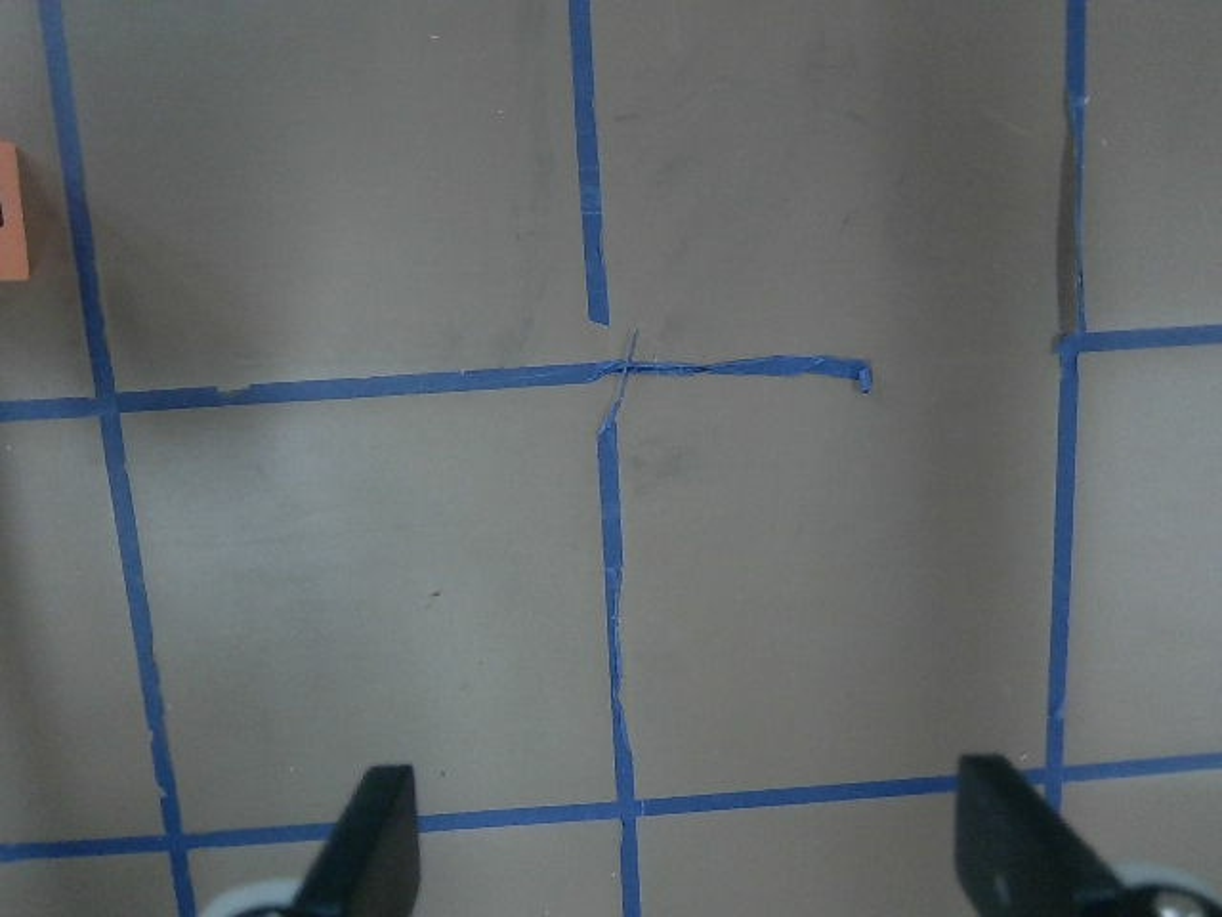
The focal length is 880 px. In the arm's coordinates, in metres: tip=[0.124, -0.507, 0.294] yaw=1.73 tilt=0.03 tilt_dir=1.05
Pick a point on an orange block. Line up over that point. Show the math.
Orange block: at (14, 258)
Going straight down, the gripper lands at: (625, 506)
Gap right in the image ≈ -0.287 m
Gap up in the image ≈ 0.126 m
Image right, in the arm's axes = (cos(yaw), sin(yaw)) = (cos(1.73), sin(1.73)) = (-0.159, 0.987)
Image up, in the arm's axes = (-sin(yaw), cos(yaw)) = (-0.987, -0.159)
Move = gap right · image right + gap up · image up = -0.287 · (-0.159, 0.987) + 0.126 · (-0.987, -0.159) = (-0.079, -0.303) m
Target = tip + move = (0.124, -0.507) + (-0.079, -0.303) = (0.045, -0.810) m
Distance to move = √((-0.079)² + (-0.303)²) = 0.313 m
Lined up to begin with (within 0.02 m)? 0.313 ≥ 0.02, so no
